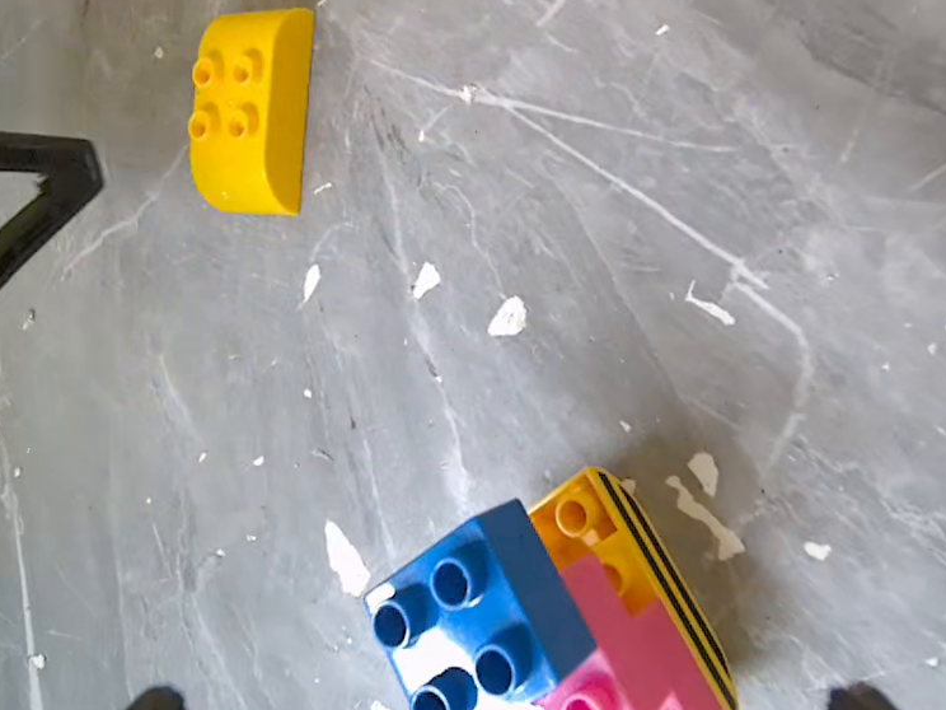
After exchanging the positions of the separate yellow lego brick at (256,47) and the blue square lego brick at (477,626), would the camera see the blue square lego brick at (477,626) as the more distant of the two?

yes

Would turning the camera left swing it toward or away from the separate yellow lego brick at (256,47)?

toward

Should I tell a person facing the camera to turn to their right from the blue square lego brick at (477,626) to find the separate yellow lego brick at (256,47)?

yes

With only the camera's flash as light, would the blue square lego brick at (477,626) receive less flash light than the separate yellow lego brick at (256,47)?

no

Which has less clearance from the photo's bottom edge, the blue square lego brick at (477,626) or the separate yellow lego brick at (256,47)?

the blue square lego brick

